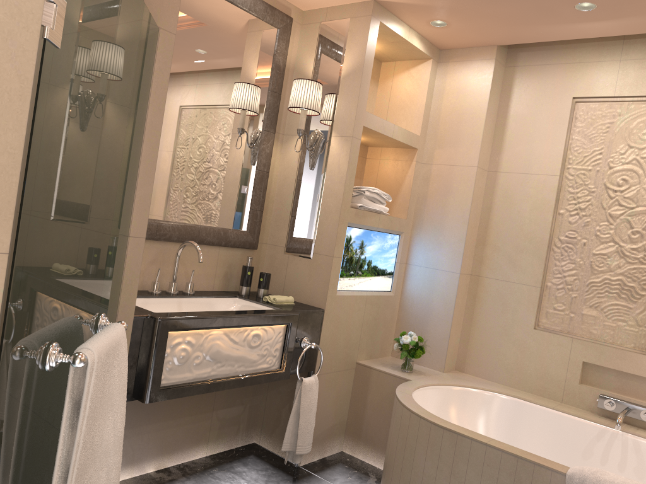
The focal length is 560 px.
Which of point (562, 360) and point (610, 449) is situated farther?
point (562, 360)

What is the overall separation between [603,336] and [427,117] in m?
1.62

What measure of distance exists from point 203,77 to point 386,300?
1.67m

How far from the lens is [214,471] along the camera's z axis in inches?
109

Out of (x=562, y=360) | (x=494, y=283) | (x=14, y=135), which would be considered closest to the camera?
(x=14, y=135)

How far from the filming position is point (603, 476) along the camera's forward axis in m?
1.96

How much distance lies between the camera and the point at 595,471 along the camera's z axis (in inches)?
78.5

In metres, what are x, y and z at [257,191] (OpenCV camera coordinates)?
(-0.36, -0.28, 3.09)

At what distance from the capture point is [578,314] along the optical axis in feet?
10.0

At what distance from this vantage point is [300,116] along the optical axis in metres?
2.96

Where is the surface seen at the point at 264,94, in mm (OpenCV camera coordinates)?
(-322, -807, 3053)

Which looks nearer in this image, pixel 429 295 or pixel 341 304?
pixel 341 304

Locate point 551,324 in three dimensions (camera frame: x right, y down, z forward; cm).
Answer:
(128, 46, 314)

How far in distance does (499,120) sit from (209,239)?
74.0 inches

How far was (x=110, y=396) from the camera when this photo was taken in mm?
1361

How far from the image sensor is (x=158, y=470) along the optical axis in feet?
8.84

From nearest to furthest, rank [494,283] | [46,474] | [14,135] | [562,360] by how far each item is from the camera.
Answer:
1. [14,135]
2. [46,474]
3. [562,360]
4. [494,283]

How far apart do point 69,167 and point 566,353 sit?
8.78ft

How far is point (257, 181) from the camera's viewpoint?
3.09m

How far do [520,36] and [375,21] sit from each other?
32.8 inches

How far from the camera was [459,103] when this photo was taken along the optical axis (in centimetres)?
340

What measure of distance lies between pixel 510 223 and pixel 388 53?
50.7 inches
